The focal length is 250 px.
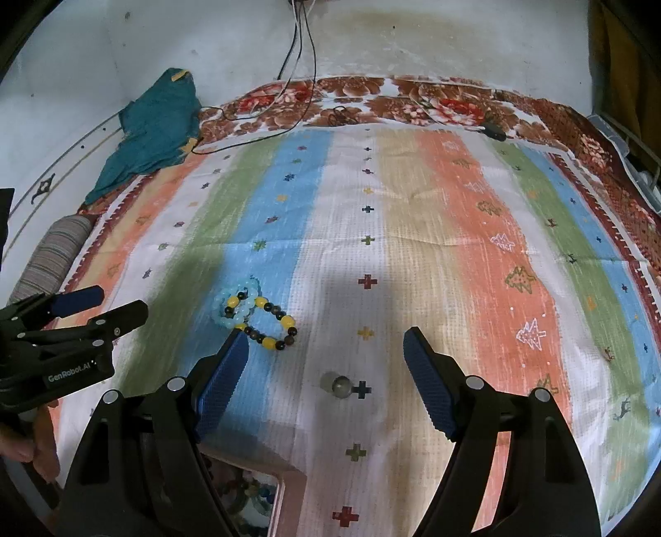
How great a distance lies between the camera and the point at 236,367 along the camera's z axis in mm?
94

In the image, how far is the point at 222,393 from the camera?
0.253ft

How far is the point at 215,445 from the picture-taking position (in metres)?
0.18

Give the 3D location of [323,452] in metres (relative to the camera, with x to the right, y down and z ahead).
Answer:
(-0.005, 0.150, 0.170)

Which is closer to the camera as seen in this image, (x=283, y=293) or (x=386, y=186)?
(x=283, y=293)

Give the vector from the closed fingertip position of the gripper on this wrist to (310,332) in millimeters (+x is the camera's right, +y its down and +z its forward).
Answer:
(-21, 25, 118)

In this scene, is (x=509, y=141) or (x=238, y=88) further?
(x=238, y=88)

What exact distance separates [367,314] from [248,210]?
26.1 cm

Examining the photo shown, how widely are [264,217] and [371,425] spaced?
1.029 feet

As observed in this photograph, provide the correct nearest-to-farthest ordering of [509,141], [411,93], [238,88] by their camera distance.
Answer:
[509,141]
[411,93]
[238,88]

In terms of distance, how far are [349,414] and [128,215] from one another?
633mm

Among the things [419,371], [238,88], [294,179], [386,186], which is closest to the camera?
[419,371]

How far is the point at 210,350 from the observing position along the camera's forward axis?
0.24m

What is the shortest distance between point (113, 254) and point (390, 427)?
559 millimetres

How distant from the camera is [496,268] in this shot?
10.21 inches

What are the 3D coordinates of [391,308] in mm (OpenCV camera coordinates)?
(61, 38, 250)

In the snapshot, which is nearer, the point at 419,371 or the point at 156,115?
the point at 419,371

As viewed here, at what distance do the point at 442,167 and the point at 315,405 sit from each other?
434 mm

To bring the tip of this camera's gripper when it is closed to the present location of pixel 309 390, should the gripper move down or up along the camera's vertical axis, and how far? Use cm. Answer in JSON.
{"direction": "down", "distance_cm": 7.1}

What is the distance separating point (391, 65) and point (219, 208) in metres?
0.76

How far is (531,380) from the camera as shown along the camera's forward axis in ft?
0.57

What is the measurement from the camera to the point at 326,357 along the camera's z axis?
8.97 inches

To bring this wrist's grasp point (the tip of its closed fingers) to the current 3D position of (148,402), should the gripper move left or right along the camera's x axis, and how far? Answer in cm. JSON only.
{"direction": "left", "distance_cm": 6.0}

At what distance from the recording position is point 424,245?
29.3 centimetres

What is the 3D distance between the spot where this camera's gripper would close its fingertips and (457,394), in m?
0.07

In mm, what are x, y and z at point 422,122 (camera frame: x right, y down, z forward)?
(242, -385, 553)

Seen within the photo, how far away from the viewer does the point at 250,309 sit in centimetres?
26.9
